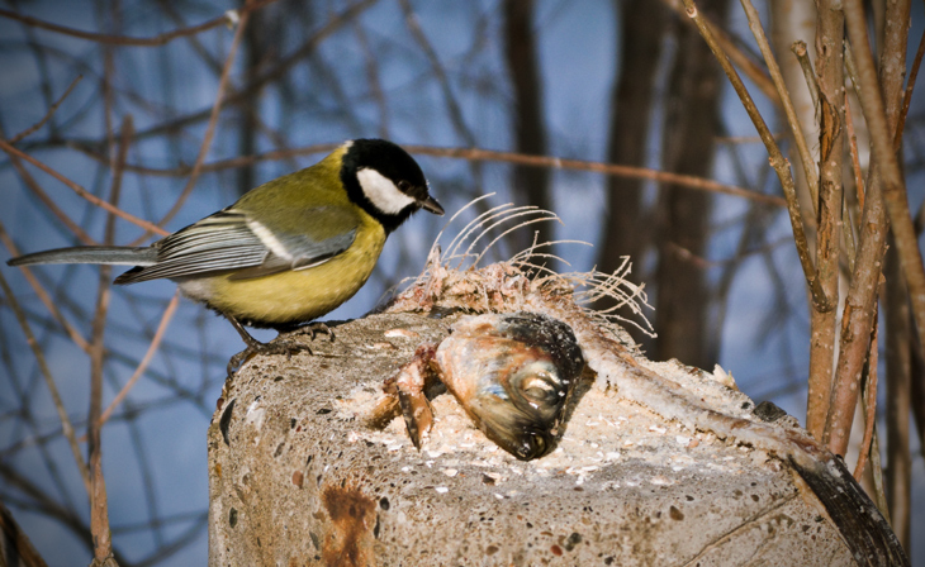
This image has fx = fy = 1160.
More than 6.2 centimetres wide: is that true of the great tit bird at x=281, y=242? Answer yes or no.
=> no
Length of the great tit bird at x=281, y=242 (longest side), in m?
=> 0.135 metres
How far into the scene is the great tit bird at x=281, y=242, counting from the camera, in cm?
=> 36.6 centimetres
